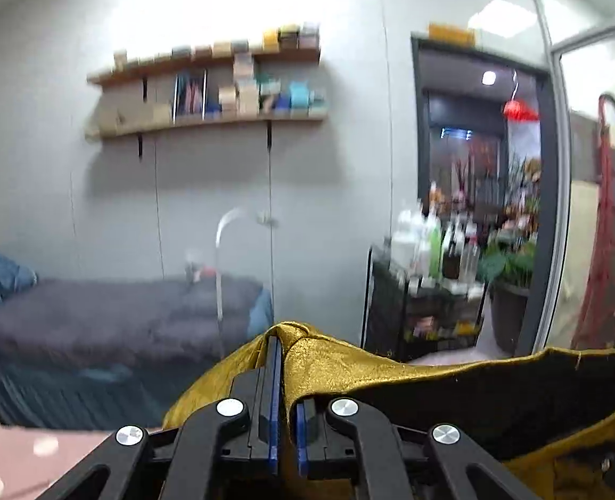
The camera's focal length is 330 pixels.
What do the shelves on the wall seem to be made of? They seem to be made of wood.
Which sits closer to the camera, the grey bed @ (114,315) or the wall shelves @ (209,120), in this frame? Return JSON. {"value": "grey bed"}
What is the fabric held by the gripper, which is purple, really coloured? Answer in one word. Gold
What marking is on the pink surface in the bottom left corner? It has pale, roundish spots on it.
